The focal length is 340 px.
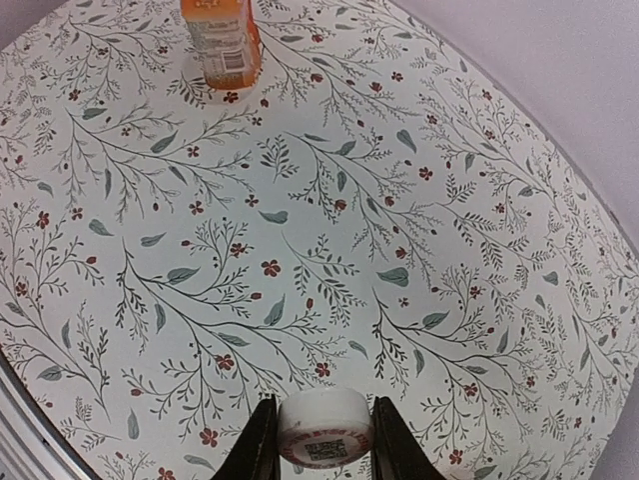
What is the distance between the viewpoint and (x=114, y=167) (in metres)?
0.306

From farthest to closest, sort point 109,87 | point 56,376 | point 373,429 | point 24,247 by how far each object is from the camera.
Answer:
point 109,87, point 24,247, point 56,376, point 373,429

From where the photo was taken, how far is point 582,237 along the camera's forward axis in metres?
0.395

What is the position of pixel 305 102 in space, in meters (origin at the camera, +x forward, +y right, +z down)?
(0.364, -0.018, -0.153)

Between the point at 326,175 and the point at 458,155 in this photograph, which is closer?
the point at 326,175

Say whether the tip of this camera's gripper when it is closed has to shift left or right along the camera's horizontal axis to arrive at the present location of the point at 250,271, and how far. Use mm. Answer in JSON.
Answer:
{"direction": "left", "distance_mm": 66}

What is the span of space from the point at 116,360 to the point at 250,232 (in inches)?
7.01

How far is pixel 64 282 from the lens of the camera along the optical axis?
26.8 centimetres

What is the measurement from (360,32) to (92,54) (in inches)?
14.63

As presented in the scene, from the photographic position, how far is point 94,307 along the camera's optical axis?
26.9 centimetres

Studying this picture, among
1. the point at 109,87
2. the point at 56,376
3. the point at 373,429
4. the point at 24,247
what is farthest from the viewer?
the point at 109,87

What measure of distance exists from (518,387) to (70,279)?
49.3 cm

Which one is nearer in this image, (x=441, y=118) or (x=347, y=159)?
(x=347, y=159)

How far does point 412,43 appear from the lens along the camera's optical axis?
1.401 ft

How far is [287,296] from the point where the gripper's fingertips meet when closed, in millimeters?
215

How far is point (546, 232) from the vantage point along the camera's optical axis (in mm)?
382

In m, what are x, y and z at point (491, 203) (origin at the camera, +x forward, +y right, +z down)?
(0.374, 0.206, -0.042)

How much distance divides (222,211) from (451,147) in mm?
276

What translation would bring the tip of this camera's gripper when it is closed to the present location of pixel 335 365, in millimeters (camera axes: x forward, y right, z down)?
(203, 12, 64)

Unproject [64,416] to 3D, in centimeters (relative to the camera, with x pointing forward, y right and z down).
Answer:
(23.3, -24.9, 17.3)

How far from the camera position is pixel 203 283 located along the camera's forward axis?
0.968 feet

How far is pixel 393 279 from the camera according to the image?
32.8cm

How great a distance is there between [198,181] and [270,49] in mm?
198

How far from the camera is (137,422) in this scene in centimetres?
24.9

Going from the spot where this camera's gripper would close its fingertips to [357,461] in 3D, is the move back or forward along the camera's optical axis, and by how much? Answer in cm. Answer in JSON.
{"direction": "back", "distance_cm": 3.2}

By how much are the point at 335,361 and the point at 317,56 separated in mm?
353

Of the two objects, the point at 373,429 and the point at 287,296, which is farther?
the point at 287,296
